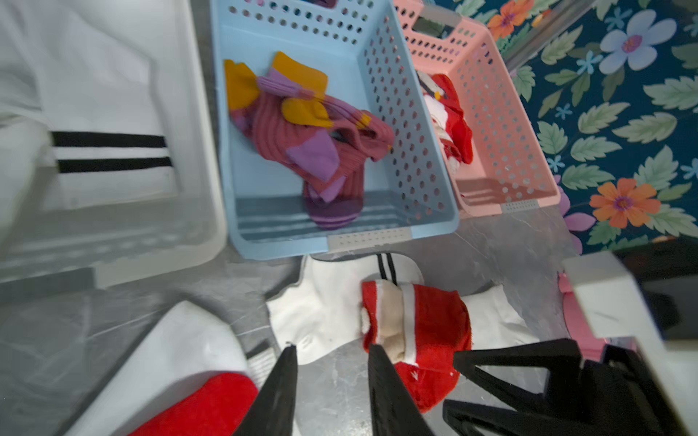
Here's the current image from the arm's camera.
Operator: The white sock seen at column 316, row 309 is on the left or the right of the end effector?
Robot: Left
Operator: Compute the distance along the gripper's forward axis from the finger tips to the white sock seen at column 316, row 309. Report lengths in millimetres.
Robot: Roughly 114 millimetres
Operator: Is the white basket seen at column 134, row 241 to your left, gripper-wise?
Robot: Yes
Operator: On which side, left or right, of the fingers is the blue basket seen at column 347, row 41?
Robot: Right
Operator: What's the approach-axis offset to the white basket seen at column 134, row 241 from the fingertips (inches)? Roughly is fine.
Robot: Roughly 4 inches
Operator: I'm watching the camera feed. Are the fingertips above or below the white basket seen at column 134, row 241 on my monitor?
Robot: Below
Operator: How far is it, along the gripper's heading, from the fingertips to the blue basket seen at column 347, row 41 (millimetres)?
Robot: Roughly 352 millimetres
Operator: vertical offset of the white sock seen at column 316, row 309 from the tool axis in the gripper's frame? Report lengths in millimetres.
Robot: Down: 94 millimetres
